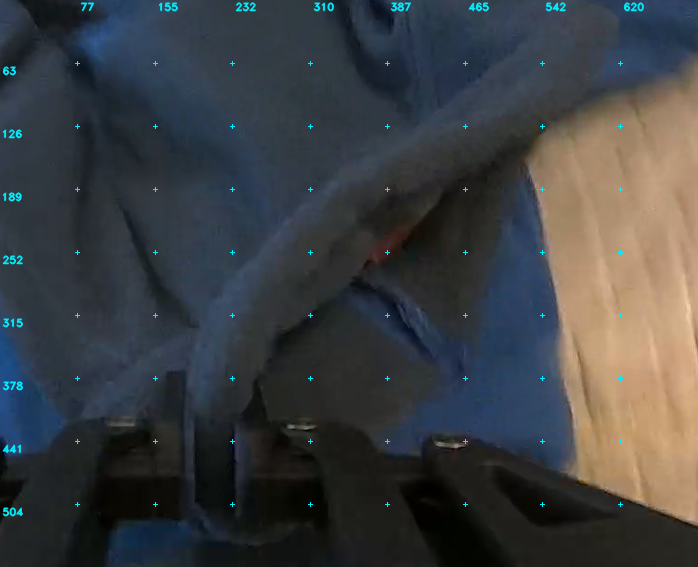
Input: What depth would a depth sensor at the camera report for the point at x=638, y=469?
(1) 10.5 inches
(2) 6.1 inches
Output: (1)
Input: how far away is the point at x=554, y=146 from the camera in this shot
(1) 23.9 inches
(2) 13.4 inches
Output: (2)
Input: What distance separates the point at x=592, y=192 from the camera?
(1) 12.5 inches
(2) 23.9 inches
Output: (1)
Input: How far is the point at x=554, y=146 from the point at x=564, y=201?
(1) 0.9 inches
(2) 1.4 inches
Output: (2)
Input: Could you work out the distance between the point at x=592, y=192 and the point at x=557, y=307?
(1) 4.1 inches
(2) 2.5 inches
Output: (2)
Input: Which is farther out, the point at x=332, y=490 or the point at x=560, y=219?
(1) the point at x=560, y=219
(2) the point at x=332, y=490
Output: (1)
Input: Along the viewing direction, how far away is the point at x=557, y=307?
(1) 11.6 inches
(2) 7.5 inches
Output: (1)
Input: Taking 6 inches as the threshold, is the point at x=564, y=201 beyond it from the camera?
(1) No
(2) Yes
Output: (2)
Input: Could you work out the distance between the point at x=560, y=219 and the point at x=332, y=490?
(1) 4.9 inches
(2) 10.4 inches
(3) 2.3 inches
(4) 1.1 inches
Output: (2)
